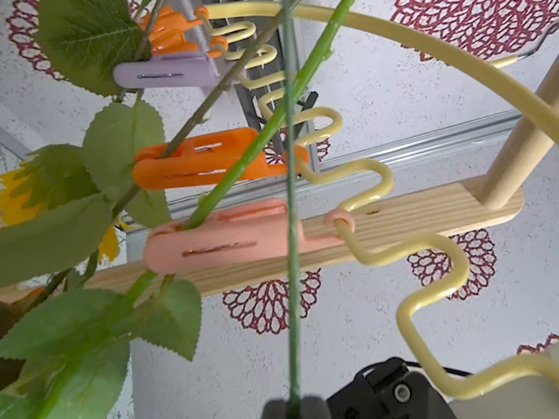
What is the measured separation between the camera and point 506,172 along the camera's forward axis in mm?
352

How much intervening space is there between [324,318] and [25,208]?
64.5 cm

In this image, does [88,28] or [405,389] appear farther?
[88,28]

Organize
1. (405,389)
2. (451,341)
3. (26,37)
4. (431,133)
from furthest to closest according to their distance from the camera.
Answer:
(431,133), (451,341), (26,37), (405,389)

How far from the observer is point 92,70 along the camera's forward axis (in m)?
0.247

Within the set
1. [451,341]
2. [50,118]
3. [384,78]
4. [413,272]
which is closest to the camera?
[50,118]

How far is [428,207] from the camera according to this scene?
0.422 m

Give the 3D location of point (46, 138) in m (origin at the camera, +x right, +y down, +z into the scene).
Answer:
(-0.354, -0.104, 0.683)

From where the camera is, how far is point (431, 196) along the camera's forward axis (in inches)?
16.71

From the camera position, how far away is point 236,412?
80.9cm

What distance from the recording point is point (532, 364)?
6.48 inches

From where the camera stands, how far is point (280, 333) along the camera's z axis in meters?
0.843

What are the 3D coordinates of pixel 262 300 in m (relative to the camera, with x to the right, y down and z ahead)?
(-0.033, 0.164, 0.870)

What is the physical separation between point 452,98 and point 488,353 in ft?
1.439

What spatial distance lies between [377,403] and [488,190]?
27.1 cm

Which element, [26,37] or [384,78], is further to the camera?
[384,78]

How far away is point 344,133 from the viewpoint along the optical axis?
0.830 metres

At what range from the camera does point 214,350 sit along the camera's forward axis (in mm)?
855

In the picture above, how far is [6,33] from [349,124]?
1.767 feet

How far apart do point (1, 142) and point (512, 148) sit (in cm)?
61.7

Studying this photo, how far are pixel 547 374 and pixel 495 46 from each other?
2.141 ft

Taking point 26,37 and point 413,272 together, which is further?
point 413,272

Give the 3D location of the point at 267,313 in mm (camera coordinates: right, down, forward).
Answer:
(-21, 185, 858)
